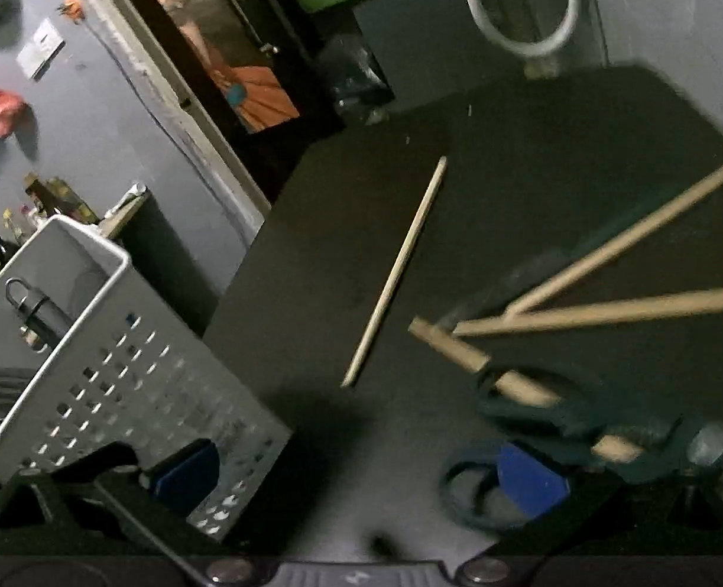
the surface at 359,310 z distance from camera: 305 millimeters.
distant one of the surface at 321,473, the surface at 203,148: The surface at 203,148.
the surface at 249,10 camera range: 1339 millimeters.
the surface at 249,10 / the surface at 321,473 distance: 1651 millimeters.
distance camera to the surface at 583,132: 347 millimeters.
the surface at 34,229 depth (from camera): 1052 millimeters.
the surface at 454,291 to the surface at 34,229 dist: 1319 millimeters.
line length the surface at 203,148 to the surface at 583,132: 847 millimeters.
